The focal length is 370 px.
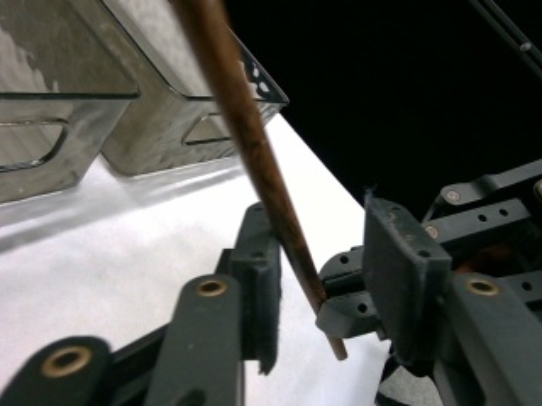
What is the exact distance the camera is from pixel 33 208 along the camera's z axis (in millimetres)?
200

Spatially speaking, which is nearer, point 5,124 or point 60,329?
point 5,124

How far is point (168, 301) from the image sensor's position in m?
0.22

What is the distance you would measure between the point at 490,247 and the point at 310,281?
0.09 m

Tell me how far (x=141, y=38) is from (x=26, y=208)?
261 mm

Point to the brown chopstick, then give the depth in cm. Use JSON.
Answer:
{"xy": [251, 144], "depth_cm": 7.3}

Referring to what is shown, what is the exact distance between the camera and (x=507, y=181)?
0.14 meters

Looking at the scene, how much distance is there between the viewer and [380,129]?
1040 mm

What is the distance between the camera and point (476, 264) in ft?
0.52

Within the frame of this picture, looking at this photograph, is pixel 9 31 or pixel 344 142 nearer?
pixel 9 31

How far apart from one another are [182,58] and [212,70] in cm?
35.4

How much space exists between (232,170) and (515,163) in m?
0.89

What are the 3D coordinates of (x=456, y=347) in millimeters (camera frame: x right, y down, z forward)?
(34, 26, 64)

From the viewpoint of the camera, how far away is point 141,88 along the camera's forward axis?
21.8 centimetres

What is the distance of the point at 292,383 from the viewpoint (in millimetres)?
238

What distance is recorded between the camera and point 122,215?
23.5 cm

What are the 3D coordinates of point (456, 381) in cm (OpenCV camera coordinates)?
(3.4, 3.2, 6.4)

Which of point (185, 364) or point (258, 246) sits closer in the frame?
point (185, 364)
